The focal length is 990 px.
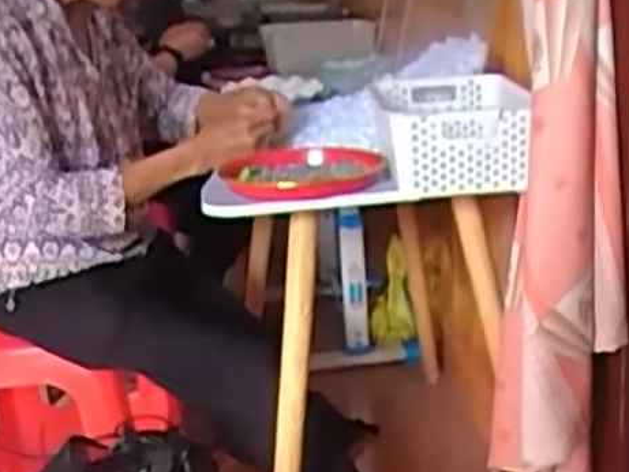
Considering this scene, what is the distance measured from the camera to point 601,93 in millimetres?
1086

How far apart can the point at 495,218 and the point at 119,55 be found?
681mm

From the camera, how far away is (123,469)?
1401 mm

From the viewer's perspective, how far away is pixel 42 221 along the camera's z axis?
4.695 feet

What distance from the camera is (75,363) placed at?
4.985ft

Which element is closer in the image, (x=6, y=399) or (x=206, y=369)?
(x=206, y=369)

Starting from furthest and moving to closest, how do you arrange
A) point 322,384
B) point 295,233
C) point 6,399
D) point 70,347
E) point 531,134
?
point 322,384 > point 6,399 > point 70,347 > point 295,233 > point 531,134

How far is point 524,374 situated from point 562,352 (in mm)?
77

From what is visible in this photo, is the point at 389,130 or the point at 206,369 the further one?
the point at 206,369

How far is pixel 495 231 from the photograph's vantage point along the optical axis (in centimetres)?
136.0

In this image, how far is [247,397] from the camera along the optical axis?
4.812 ft

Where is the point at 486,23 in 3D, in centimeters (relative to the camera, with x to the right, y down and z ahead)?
(27.2, -33.7, 155.7)

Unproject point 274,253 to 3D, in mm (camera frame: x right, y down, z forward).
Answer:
(-84, 38, 2201)

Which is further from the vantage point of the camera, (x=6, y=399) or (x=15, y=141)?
(x=6, y=399)

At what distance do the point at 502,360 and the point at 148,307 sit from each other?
541mm

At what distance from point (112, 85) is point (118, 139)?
96mm

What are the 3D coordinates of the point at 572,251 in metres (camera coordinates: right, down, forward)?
(0.313, 0.018, 1.172)

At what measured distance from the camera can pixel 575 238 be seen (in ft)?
3.782

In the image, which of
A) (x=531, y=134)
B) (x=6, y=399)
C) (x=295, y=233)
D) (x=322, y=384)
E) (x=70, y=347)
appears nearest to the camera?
(x=531, y=134)

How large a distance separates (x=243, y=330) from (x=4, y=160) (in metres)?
0.420

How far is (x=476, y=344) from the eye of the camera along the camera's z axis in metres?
2.307

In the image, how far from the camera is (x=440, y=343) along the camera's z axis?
246.0 centimetres

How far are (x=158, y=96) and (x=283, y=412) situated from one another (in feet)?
2.110
